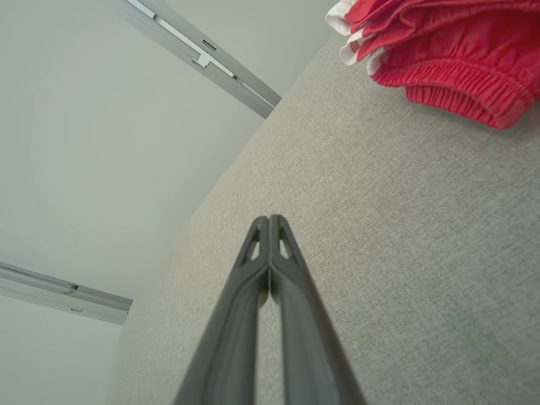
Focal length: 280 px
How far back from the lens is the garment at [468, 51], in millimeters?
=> It's 145 millimeters away.
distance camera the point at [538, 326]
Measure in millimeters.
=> Around 118 millimeters.
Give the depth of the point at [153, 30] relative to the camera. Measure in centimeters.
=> The camera is 62.0 centimeters from the point at [153, 30].
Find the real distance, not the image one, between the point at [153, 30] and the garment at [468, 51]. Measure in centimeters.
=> I get 68.2 centimeters.
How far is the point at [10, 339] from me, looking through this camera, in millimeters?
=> Maybe 784 millimeters.
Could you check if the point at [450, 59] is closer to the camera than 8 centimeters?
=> Nope.
